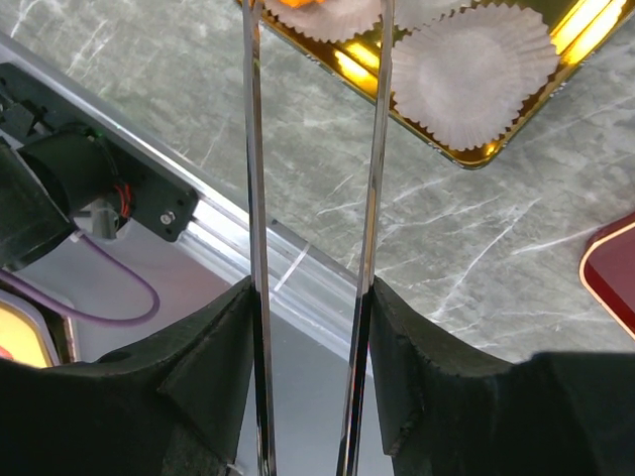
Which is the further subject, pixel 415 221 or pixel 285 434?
pixel 285 434

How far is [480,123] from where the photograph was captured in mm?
239

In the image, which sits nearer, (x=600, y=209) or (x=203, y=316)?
(x=203, y=316)

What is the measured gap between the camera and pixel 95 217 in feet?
1.274

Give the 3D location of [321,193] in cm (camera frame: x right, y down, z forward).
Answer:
(0.3, -3.6, 31.9)

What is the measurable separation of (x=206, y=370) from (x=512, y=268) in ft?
0.912

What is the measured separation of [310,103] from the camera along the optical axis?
281mm

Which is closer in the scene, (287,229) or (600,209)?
(600,209)

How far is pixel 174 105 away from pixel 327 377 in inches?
12.41

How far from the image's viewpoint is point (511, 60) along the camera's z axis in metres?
0.219

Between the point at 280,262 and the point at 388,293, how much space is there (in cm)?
25.7

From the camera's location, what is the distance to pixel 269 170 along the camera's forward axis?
32.2 cm

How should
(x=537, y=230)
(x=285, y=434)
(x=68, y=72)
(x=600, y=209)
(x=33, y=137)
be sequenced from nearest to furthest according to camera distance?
(x=600, y=209) → (x=537, y=230) → (x=68, y=72) → (x=33, y=137) → (x=285, y=434)

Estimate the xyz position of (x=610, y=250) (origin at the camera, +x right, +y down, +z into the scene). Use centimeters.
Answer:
(20.3, 0.9, 26.8)

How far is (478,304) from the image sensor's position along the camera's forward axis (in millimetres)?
331

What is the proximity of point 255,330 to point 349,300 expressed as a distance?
241mm

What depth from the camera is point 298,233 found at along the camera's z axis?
348mm

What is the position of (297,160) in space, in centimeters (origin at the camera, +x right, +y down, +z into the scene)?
(-1.6, -6.0, 30.9)

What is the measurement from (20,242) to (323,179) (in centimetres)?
21.0

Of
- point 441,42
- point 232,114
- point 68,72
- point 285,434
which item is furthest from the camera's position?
point 285,434

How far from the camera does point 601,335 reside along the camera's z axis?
31.1 centimetres

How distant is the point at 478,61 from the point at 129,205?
31.5 centimetres

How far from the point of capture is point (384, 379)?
10.2 cm
